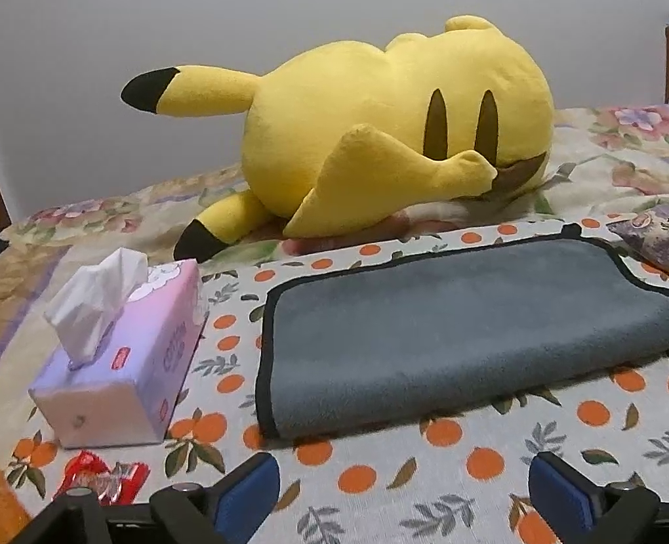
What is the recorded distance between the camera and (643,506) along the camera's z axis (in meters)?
0.074

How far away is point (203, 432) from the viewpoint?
0.292 meters

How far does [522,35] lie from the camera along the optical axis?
1441 millimetres

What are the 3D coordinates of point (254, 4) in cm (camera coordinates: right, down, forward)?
(-27.8, -85.0, 136.7)

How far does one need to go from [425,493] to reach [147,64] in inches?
62.57

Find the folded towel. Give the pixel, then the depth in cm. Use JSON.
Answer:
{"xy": [456, 333], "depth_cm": 31.2}

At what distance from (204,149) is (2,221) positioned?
2.708ft

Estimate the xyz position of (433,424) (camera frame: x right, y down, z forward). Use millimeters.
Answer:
(56, 87, 266)

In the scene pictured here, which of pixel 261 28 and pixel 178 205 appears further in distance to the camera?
pixel 261 28

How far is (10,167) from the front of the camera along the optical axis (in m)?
1.509

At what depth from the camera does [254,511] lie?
4.59 inches

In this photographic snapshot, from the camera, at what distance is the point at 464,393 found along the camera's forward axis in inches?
10.65

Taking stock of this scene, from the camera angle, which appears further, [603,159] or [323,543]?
[603,159]

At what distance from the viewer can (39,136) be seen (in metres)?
1.477

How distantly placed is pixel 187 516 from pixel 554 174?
66.8 cm

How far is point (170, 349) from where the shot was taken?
1.065ft

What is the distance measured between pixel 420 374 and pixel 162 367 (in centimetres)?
16.9

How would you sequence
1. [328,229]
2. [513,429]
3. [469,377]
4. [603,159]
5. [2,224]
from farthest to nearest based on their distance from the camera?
[2,224] → [603,159] → [328,229] → [469,377] → [513,429]
